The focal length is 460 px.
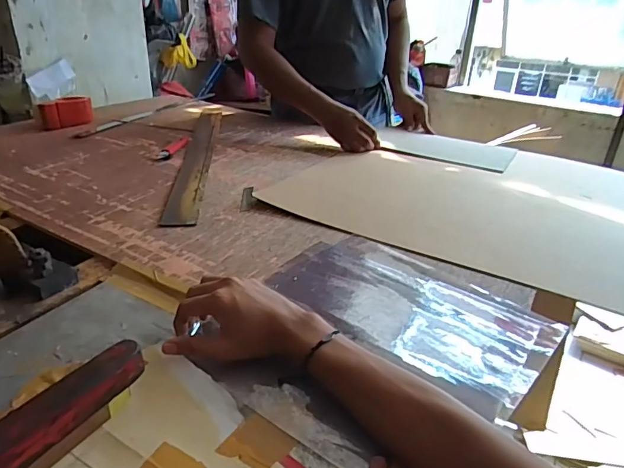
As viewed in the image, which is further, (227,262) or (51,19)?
(51,19)

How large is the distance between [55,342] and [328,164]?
2.043ft

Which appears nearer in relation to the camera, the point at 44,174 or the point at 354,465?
the point at 354,465

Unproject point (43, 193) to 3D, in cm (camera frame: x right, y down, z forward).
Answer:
(-45.6, -6.9, 77.5)

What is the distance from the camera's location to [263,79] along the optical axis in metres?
1.13

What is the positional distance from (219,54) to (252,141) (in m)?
0.99

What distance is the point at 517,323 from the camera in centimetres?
51.4

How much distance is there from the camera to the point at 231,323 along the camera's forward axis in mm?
448

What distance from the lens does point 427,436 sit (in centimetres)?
35.8

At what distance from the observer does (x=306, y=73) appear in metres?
1.23

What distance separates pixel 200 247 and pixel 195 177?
0.793 ft

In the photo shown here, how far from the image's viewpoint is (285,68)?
3.588ft

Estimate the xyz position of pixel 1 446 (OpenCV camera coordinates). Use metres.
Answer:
(-0.203, 0.139, 0.299)

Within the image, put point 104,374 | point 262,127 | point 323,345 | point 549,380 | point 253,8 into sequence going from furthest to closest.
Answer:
1. point 549,380
2. point 262,127
3. point 253,8
4. point 323,345
5. point 104,374

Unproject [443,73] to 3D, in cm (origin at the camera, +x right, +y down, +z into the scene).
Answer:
(68.6, -83.3, 238.2)

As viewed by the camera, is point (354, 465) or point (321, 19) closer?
point (354, 465)

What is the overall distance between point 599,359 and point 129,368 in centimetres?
176.1

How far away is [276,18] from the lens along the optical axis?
44.64 inches

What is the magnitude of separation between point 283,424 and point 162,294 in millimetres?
240

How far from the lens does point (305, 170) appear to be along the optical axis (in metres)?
0.92

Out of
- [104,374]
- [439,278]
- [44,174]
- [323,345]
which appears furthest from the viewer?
[44,174]

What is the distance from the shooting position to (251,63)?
3.759ft

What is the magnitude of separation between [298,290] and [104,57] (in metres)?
1.27
